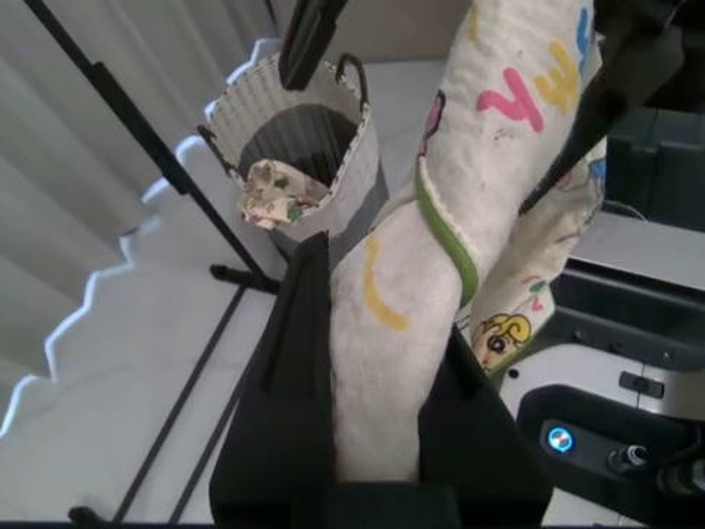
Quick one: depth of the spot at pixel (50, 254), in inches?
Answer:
Close to 51.4 in.
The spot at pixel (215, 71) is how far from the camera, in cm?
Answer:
Estimated at 173.5 cm.
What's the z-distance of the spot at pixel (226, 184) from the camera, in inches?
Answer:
Its depth is about 62.0 in.
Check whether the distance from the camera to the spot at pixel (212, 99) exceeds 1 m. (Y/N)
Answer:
Y
